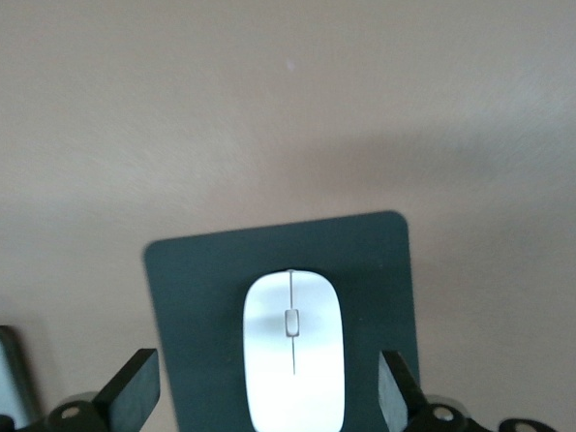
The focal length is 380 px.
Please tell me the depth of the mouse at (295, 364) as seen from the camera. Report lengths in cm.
21.7 centimetres
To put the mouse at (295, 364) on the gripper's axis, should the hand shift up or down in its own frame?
Down
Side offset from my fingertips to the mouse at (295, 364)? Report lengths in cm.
Right 1.2 centimetres
